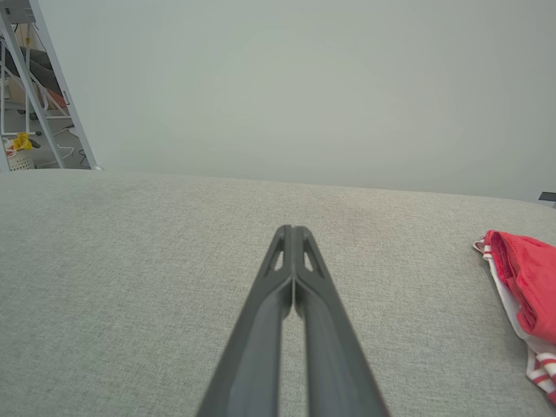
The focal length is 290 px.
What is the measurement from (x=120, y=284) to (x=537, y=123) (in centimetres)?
71.7

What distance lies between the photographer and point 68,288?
27.5 centimetres

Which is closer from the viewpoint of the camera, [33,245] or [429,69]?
[33,245]

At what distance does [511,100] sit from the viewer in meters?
0.501

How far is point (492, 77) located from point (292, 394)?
0.597 metres

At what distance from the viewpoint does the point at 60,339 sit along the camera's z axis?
0.759 feet

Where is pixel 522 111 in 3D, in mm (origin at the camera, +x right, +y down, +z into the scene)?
(451, -179, 505)

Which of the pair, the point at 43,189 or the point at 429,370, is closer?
the point at 429,370

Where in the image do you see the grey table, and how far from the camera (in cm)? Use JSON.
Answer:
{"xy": [87, 266], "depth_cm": 30.0}

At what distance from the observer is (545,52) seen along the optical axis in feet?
1.482

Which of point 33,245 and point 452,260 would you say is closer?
point 452,260

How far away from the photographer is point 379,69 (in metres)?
0.532

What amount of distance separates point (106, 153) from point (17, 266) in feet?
1.992

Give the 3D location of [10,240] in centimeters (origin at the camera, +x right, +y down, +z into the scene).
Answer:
(-32.9, 3.9, 34.2)

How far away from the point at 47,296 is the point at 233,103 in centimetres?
50.7

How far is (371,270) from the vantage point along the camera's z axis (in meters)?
0.287

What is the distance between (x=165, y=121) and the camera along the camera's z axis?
2.344 ft

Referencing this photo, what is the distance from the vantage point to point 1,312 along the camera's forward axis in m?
0.255
